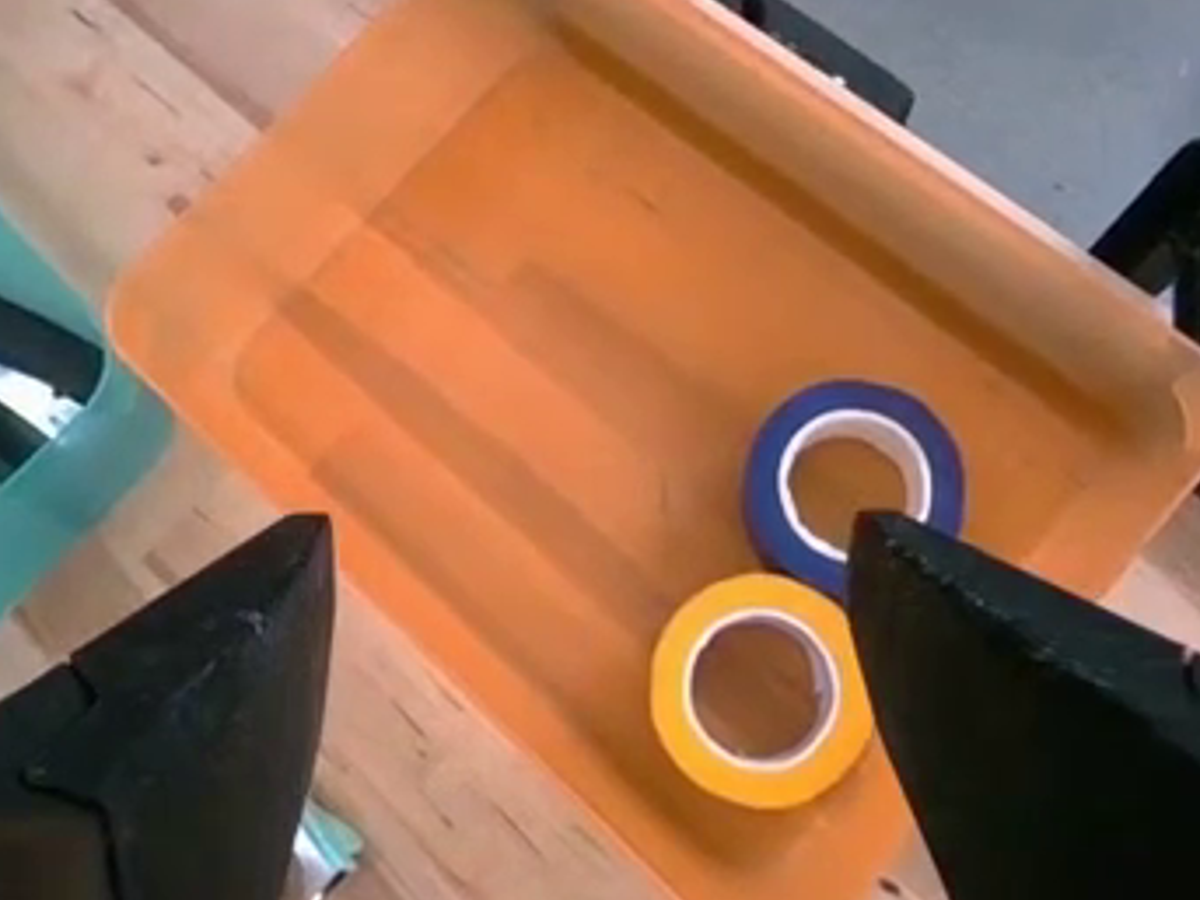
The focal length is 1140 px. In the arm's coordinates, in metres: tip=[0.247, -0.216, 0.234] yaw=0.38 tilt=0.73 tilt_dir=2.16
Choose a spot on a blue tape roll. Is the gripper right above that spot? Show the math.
Blue tape roll: pixel (855, 474)
Spot straight below the gripper: (684, 700)
Gap right in the image ~ 0.055 m
Gap up in the image ~ 0.067 m
Image right, in the arm's axes = (cos(yaw), sin(yaw)) = (cos(0.38), sin(0.38)) = (0.929, 0.371)
Image up, in the arm's axes = (-sin(yaw), cos(yaw)) = (-0.371, 0.929)
Move = gap right * image right + gap up * image up = 0.055 * (0.929, 0.371) + 0.067 * (-0.371, 0.929) = (0.026, 0.083) m
Target = tip + move = (0.247, -0.216) + (0.026, 0.083) = (0.273, -0.133) m
Distance to move = sqrt(0.026**2 + 0.083**2) = 0.087 m
Lined up (within 0.02 m)? 0.087 >= 0.02, so no
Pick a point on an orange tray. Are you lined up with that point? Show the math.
Orange tray: pixel (414, 295)
Spot straight below the gripper: (684, 700)
Gap right in the image ~ -0.084 m
Gap up in the image ~ 0.134 m
Image right, in the arm's axes = (cos(yaw), sin(yaw)) = (cos(0.38), sin(0.38)) = (0.929, 0.371)
Image up, in the arm's axes = (-sin(yaw), cos(yaw)) = (-0.371, 0.929)
Move = gap right * image right + gap up * image up = -0.084 * (0.929, 0.371) + 0.134 * (-0.371, 0.929) = (-0.128, 0.093) m
Target = tip + move = (0.247, -0.216) + (-0.128, 0.093) = (0.119, -0.123) m
Distance to move = sqrt((-0.128)**2 + 0.093**2) = 0.158 m
Lined up (within 0.02 m)? 0.158 >= 0.02, so no
